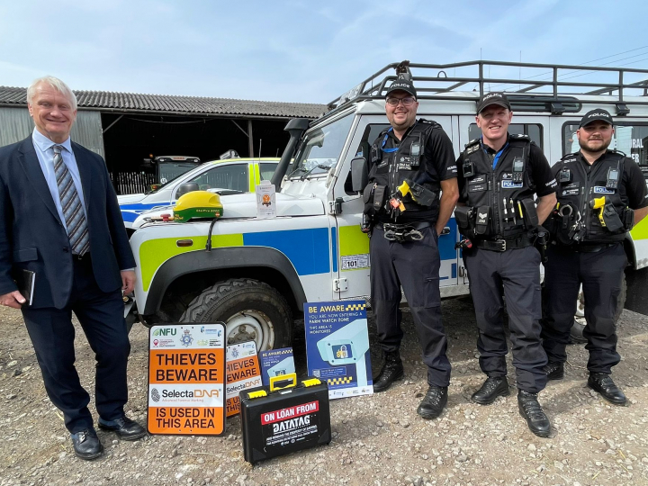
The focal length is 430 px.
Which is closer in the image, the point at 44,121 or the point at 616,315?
the point at 44,121

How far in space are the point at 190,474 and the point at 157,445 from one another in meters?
0.39

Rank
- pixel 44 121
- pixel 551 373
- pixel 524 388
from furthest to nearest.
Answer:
pixel 551 373
pixel 524 388
pixel 44 121

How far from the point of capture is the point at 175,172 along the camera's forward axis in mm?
9353

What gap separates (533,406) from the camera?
8.95 ft

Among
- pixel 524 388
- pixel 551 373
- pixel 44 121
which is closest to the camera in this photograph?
pixel 44 121

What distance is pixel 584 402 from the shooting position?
118 inches

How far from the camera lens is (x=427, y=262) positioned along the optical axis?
2.86 m

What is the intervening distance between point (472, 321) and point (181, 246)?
132 inches

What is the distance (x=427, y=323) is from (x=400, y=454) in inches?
32.8

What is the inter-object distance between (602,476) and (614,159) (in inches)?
79.1

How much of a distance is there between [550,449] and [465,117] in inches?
96.3

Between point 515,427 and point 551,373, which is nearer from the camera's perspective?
point 515,427

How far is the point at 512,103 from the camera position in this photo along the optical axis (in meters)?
3.60

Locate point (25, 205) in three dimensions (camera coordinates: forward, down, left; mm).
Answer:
(2292, -199, 1587)

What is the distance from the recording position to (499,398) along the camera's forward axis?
10.1 ft

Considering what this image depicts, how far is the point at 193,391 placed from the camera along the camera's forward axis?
2.75 m

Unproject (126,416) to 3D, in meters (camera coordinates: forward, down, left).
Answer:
(2.88, 1.16, 1.32)

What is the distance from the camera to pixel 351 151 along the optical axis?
3.24 meters

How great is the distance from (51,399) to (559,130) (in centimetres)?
427

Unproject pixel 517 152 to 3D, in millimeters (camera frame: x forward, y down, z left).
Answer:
(2811, -589, -1262)

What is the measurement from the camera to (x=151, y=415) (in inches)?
107

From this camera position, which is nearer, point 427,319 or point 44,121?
point 44,121
